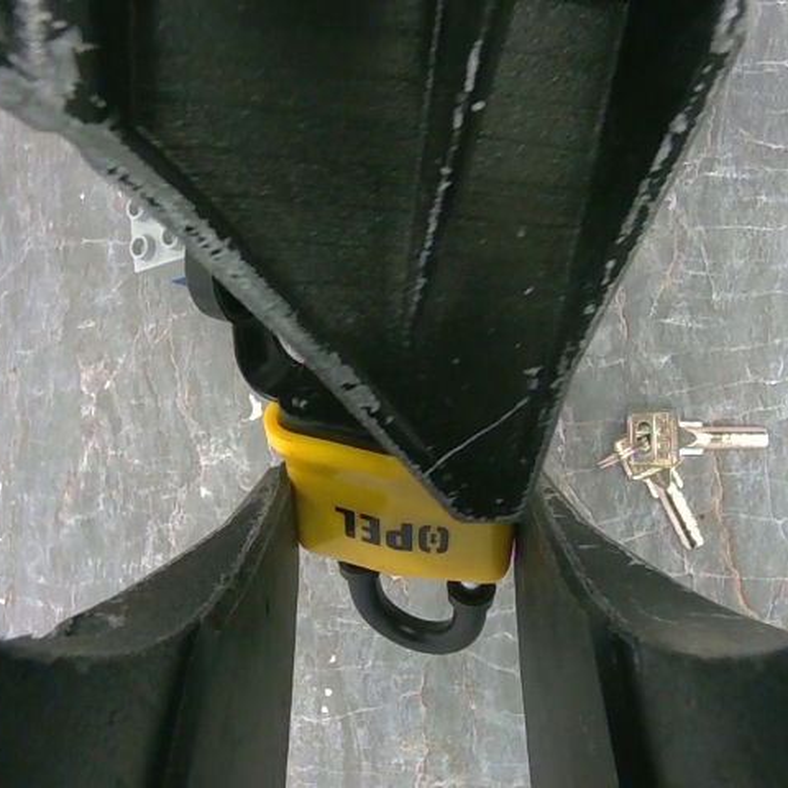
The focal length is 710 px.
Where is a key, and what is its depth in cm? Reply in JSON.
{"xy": [662, 483], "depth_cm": 22.3}
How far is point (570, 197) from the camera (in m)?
0.08
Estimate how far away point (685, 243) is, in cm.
22.5
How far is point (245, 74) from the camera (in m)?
0.07
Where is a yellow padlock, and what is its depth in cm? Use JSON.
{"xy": [371, 521], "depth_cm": 13.1}
